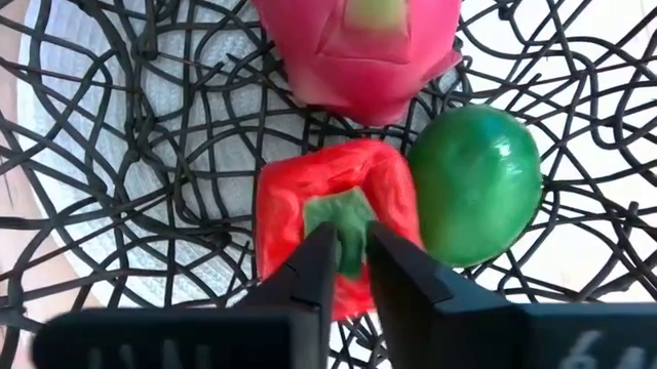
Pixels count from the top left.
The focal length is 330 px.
- Hey, which is nearer the camera, pixel (64, 69) or the pink dragon fruit located at (358, 41)?
= pink dragon fruit located at (358, 41)
- Hey, which is nearer the camera, pixel (349, 150) or pixel (277, 115)?
= pixel (349, 150)
- Hey, which is nearer the camera, pixel (105, 223) or the red pepper located at (298, 205)?
= red pepper located at (298, 205)
- Hey, which is nearer the camera, pixel (507, 186) or pixel (221, 233)?
= pixel (507, 186)
- Distance of pixel (17, 113) from the lens in cm? Just the number.
= 16.9
- what is distance between the red pepper located at (298, 205) and the pink dragon fruit located at (358, 41)
Report lengths in cm. Just the number.
= 5.8
